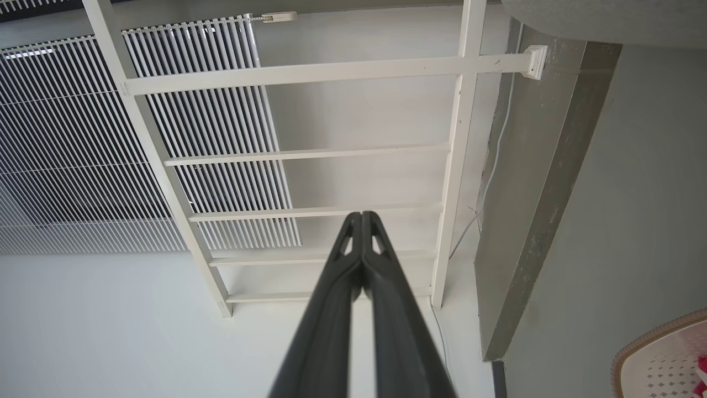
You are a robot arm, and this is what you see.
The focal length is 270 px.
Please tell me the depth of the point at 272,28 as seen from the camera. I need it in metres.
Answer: 0.808 m
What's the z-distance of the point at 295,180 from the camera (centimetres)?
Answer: 105.8 cm
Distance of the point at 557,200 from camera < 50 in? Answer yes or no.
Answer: Yes
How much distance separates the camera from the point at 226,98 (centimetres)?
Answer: 76.6 cm
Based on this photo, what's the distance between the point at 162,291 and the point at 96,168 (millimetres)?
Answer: 556 mm
